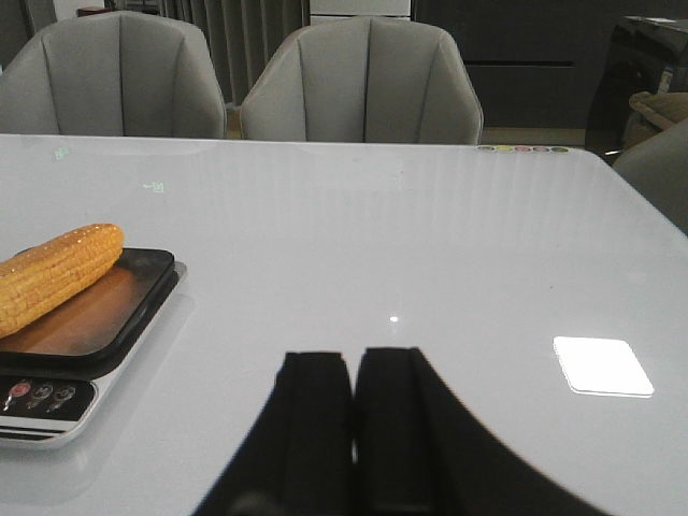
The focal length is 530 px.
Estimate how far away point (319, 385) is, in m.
0.10
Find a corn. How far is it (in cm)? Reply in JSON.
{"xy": [54, 271], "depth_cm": 36.9}
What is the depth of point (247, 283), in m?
0.49
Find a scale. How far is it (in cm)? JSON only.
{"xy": [60, 364], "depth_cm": 34.0}
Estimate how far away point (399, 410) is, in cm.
9.7
